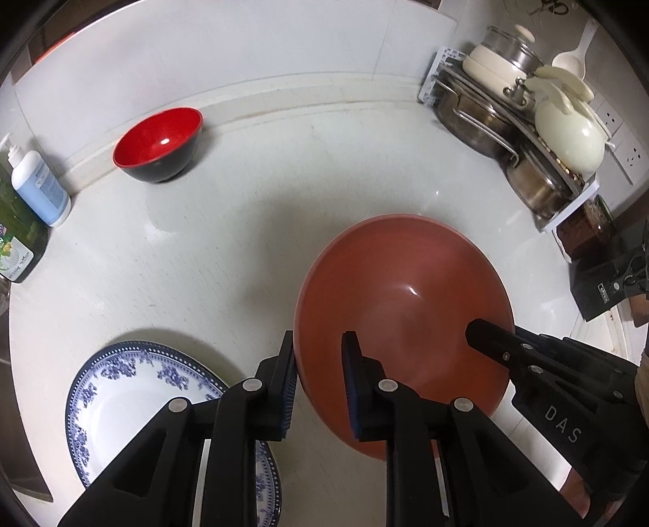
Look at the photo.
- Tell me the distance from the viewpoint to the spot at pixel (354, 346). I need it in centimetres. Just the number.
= 10.1
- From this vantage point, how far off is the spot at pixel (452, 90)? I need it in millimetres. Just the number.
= 327
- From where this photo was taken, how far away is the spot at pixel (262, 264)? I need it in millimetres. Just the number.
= 230
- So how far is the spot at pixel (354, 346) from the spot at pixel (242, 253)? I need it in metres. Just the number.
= 0.167
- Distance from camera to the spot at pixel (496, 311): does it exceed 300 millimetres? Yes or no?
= No.
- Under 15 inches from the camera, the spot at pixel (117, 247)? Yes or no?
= Yes.
